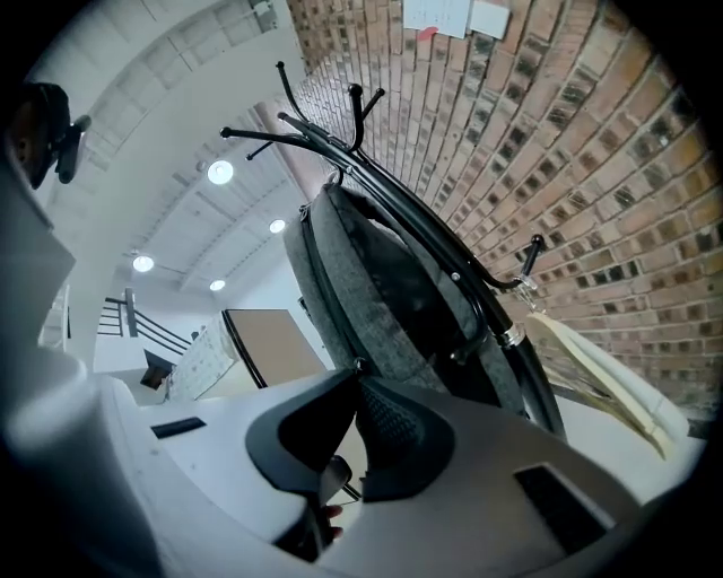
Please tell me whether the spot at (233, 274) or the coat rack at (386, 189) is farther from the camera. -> the spot at (233, 274)
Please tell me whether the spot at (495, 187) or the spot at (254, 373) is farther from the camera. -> the spot at (254, 373)
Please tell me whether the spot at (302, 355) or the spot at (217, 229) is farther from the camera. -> the spot at (217, 229)
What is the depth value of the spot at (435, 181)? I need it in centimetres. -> about 65.8 cm
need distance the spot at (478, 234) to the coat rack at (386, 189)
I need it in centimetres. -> about 64.6 cm
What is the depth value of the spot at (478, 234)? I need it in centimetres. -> about 65.2 cm
